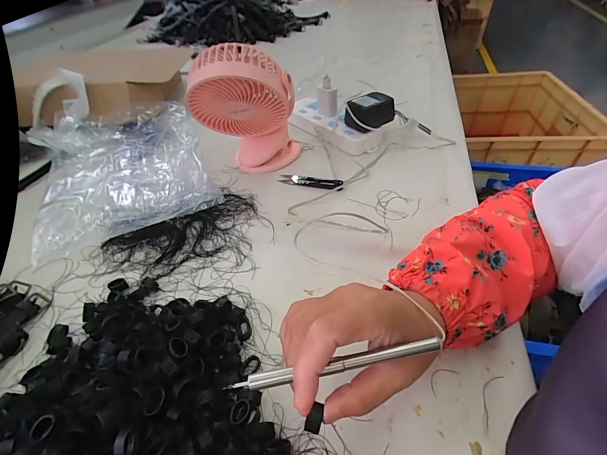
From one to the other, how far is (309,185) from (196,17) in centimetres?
81.1

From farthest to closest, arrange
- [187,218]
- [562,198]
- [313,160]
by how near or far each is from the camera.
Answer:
[313,160], [187,218], [562,198]

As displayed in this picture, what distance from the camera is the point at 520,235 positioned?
27.9 centimetres

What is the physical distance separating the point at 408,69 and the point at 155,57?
2.060ft

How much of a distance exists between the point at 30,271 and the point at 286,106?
385 mm

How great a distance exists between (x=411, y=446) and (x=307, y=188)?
330 millimetres

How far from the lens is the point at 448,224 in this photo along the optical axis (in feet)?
1.046

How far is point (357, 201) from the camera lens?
0.448 meters

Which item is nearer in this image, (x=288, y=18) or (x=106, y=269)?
(x=106, y=269)

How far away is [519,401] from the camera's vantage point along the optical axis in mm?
262

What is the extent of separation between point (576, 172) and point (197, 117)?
0.446 metres

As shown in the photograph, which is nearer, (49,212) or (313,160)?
(49,212)

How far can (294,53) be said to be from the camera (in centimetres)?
106.2

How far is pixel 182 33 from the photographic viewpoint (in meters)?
0.965

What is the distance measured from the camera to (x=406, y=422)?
26.1 cm

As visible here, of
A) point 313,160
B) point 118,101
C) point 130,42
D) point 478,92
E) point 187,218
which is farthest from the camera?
point 478,92

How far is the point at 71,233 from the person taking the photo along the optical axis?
405 millimetres

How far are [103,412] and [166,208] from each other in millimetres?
256

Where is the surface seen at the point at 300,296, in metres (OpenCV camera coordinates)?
(-0.003, 0.076, 0.353)

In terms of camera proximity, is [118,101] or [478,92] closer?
[118,101]

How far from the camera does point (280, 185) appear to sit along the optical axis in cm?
48.9

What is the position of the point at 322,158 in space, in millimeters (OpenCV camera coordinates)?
(32, -115, 528)

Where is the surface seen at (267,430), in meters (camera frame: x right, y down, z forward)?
(-0.029, 0.165, 0.259)
